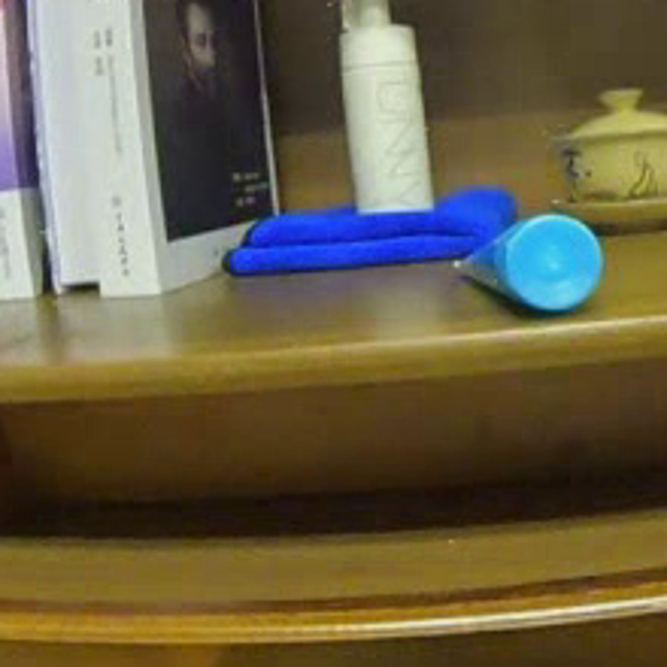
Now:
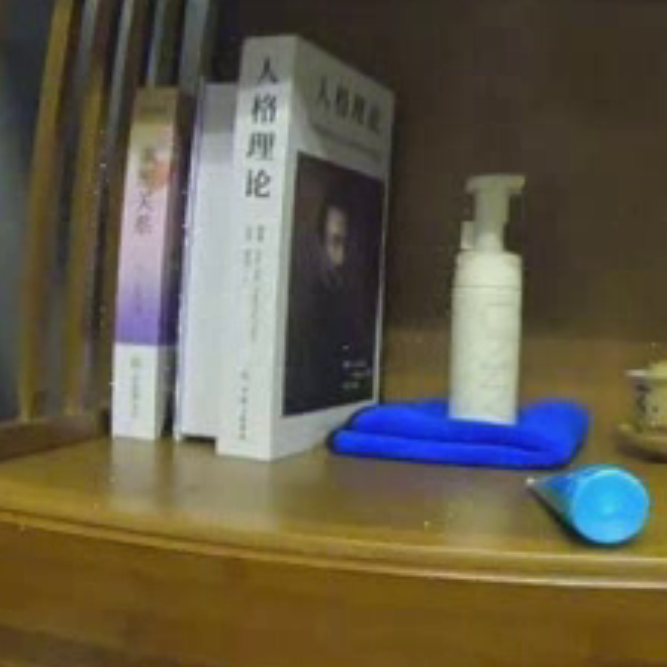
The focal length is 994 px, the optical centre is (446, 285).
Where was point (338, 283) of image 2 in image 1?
[211, 87]
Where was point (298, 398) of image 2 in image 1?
[183, 217]
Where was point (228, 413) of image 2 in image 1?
[106, 246]
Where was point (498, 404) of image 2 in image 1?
[411, 193]
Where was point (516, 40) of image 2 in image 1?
out of view
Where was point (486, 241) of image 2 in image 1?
[370, 16]
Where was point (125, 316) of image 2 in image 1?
out of view
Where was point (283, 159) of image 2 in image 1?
out of view
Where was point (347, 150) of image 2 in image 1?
out of view
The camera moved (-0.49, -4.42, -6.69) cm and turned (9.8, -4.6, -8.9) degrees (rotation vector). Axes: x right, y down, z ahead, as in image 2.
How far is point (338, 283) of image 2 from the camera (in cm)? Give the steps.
In image 1: (211, 87)
Lens distortion: too large to triangulate
Estimated depth ≈ 62.3 cm
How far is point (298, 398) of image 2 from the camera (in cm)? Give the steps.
In image 1: (183, 217)
Lens distortion: too large to triangulate
Estimated depth ≈ 57.1 cm
